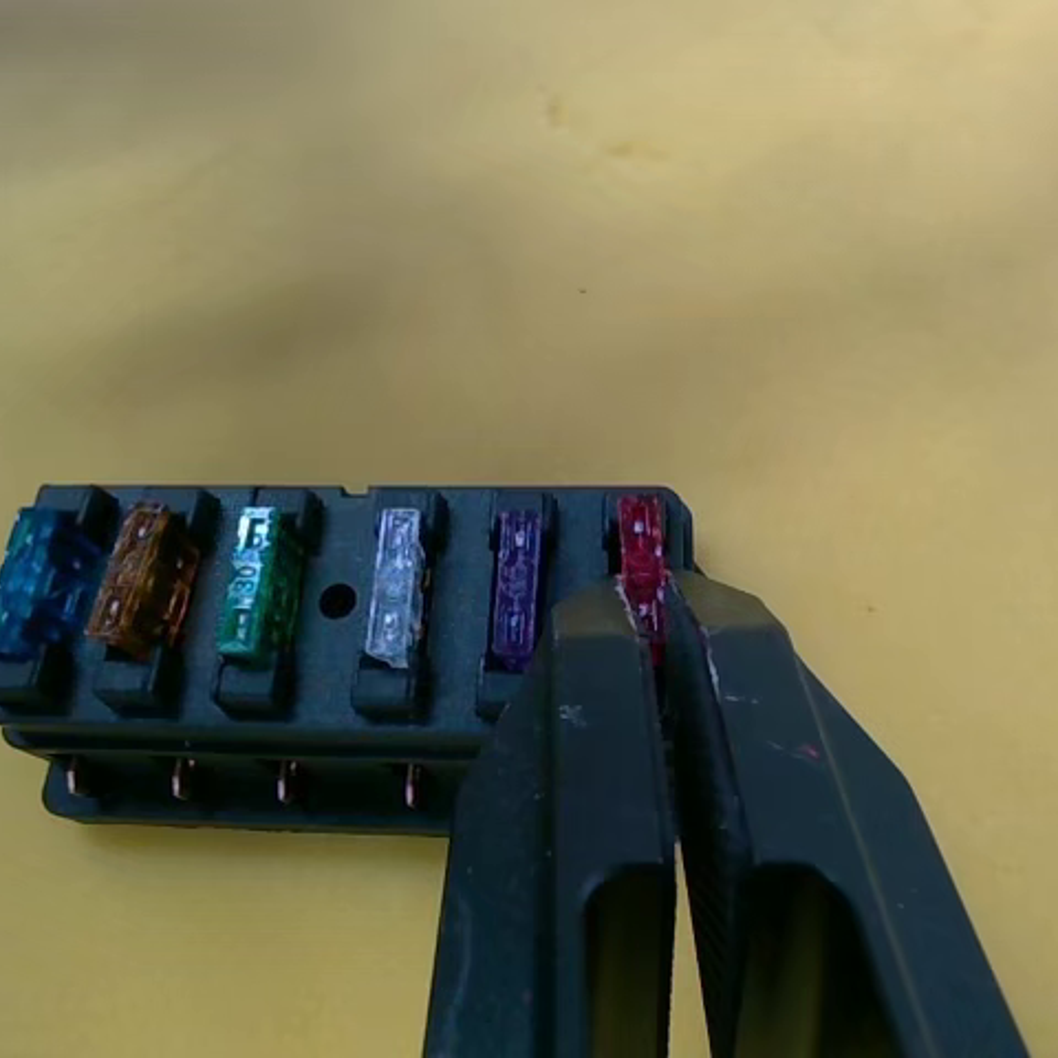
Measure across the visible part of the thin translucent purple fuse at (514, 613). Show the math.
Real size ≈ 2.1 cm
Opposite edges: (511, 671), (522, 512)
Size in the image = sqrt((522 - 511)^2 + (671 - 512)^2) = 159 px
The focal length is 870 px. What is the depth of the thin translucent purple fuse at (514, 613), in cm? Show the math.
Distance = focal length * real size / size in the image = 870 * 2.1 / 159 = 11.5 cm
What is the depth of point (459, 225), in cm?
16.9
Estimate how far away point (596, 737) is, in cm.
6.6
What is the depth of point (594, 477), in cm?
14.3
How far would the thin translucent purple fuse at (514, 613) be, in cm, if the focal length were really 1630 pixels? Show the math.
Distance = focal length * real size / size in the image = 1630 * 2.1 / 159 = 21.5 cm
